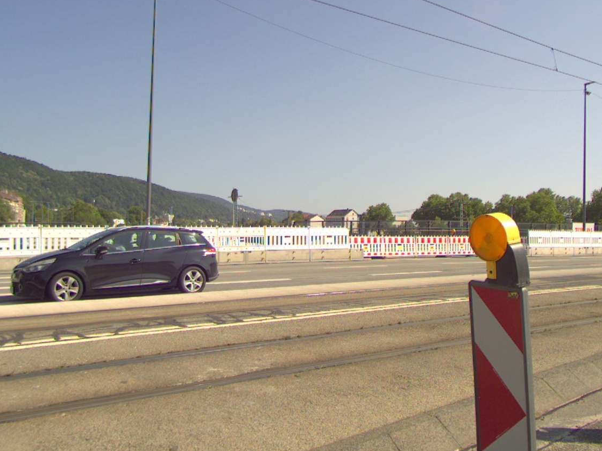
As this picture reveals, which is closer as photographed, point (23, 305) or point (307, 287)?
point (23, 305)

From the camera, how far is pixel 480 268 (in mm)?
2343

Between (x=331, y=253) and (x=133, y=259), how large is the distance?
555 inches

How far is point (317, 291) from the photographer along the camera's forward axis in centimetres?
1016

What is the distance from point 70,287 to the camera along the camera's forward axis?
9.92m

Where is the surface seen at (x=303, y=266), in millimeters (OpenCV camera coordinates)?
(41, 1331, 17963)

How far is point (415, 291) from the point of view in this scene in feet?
34.4

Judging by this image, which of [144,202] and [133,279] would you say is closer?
[133,279]

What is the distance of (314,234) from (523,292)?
45.5ft

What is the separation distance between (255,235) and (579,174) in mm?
30757

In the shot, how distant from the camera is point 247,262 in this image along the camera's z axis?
19.8 metres

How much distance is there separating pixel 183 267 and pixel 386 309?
16.3ft

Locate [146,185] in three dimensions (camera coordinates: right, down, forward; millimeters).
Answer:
(-6662, -1636, 22264)

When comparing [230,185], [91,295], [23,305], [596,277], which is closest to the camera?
[23,305]

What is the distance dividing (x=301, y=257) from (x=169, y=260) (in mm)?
11866

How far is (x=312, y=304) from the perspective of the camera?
833cm

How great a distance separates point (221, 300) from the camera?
29.1 feet

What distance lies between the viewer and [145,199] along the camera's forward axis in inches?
876

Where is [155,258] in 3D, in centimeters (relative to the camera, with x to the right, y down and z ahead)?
(-304, 65, 1085)

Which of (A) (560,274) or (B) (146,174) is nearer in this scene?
(A) (560,274)

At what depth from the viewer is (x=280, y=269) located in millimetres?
16929

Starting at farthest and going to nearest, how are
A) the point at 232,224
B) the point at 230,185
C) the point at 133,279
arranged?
the point at 230,185, the point at 232,224, the point at 133,279

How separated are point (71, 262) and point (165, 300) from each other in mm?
2571
